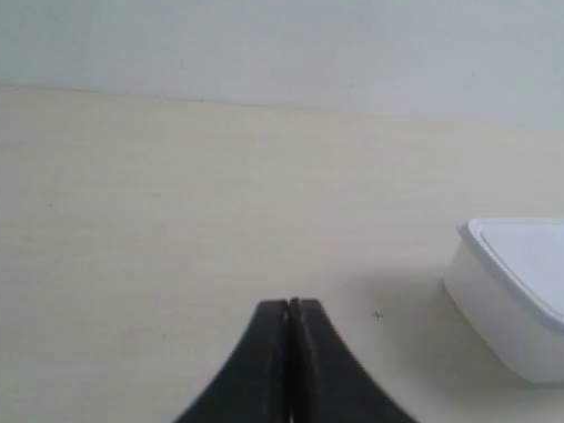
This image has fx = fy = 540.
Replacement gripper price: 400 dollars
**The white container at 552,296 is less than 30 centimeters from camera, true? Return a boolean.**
false

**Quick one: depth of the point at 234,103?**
I'd say 71.2 centimeters.

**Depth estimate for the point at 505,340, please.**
It's about 42.3 centimeters away.

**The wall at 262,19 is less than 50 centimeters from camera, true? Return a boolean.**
false

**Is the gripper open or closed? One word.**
Closed

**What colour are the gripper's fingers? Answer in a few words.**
Black or very dark

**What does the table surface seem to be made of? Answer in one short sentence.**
It seems to be made of light wood.

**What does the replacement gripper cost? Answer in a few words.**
400 dollars

